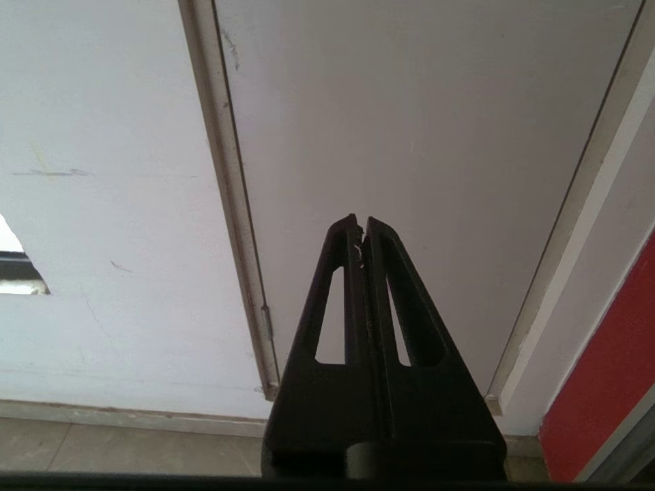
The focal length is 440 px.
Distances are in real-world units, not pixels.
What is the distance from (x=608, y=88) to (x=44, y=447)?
58.87 inches

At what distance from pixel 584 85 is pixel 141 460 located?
127.4 cm

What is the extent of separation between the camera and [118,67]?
0.577 m

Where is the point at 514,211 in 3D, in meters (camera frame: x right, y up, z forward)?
(0.296, 0.055, 0.708)

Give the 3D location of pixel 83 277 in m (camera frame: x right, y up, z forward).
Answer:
(-0.472, -0.063, 0.850)

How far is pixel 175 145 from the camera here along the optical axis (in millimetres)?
647

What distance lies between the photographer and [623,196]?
0.636 meters

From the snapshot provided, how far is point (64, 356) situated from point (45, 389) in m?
0.205

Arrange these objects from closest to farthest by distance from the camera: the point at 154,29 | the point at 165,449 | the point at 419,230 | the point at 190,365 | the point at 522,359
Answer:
the point at 154,29, the point at 419,230, the point at 522,359, the point at 190,365, the point at 165,449

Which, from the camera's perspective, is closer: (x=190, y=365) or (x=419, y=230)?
(x=419, y=230)

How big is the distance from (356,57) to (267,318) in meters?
0.557

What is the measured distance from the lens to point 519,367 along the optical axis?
3.081 feet

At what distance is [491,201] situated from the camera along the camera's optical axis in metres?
0.700

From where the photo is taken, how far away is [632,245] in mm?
686

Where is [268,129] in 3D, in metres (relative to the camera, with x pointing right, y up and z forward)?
(-0.086, 0.170, 0.651)

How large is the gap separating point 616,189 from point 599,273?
0.164 meters

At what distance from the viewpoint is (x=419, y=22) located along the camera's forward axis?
542 millimetres

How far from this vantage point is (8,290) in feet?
2.970

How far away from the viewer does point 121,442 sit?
1.192 m

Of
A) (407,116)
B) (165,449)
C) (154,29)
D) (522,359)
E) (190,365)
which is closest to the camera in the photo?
(154,29)

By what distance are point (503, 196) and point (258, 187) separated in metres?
0.384

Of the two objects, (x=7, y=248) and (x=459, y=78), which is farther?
(x=7, y=248)

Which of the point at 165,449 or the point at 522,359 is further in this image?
the point at 165,449
